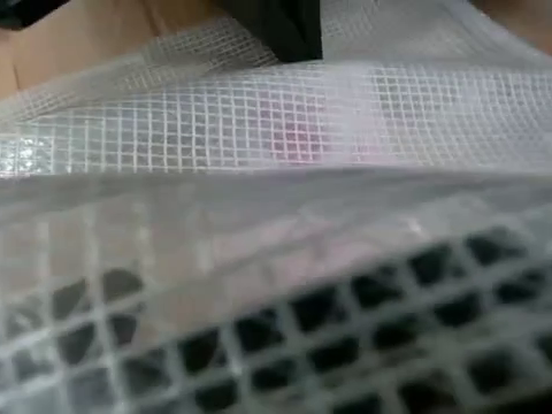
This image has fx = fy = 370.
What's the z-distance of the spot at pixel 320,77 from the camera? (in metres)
0.158
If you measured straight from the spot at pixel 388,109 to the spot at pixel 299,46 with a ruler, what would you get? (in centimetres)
4.5
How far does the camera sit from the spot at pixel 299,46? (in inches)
6.1
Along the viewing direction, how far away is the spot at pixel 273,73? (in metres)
0.158
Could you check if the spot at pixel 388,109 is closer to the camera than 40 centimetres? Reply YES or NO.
YES.
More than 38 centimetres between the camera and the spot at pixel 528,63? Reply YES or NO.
NO.
